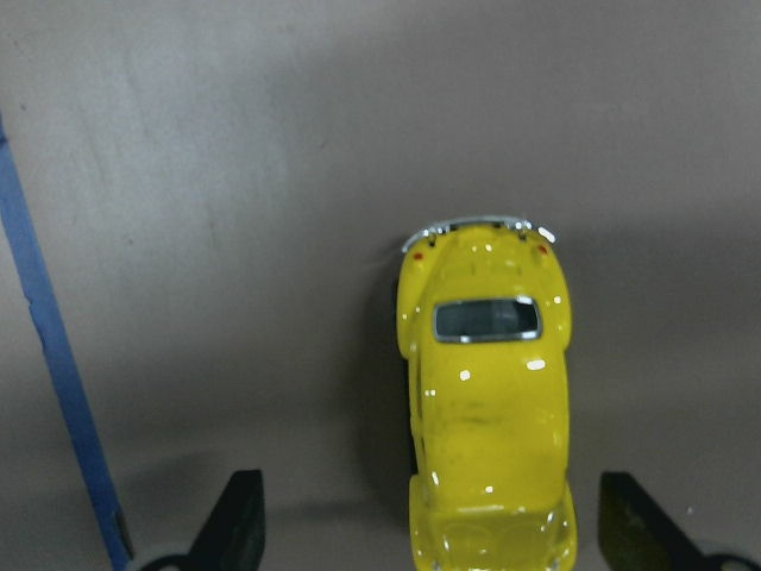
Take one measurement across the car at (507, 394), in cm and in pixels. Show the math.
Actual size: about 4.1 cm
Opposite edges: (409, 397), (567, 393)
Apparent size = sqrt((567 - 409)^2 + (397 - 393)^2) = 158 px
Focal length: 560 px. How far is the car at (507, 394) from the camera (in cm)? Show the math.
Depth = focal length * actual size / apparent size = 560 * 4.1 / 158 = 14.5 cm
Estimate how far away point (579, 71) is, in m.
0.155
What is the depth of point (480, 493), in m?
0.145
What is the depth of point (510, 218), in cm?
16.3
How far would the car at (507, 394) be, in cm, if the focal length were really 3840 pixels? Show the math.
Depth = focal length * actual size / apparent size = 3840 * 4.1 / 158 = 99.6 cm
